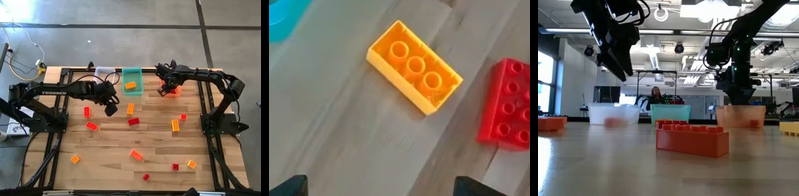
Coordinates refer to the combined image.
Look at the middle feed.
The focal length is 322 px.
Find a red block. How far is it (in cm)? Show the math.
Location: (511, 104)
Edge pixels: (502, 147), (520, 61)
Span in the image = √((520 − 502)² + (147 − 61)²) = 88 px
Real span ≈ 6.5 cm
Depth = focal length × real span ÷ span in the image = 322 × 6.5 ÷ 88 = 23.8 cm
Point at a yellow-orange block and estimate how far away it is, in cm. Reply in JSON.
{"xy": [414, 67], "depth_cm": 23.2}
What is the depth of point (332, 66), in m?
0.243
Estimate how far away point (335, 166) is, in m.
0.233
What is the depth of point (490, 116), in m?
0.236
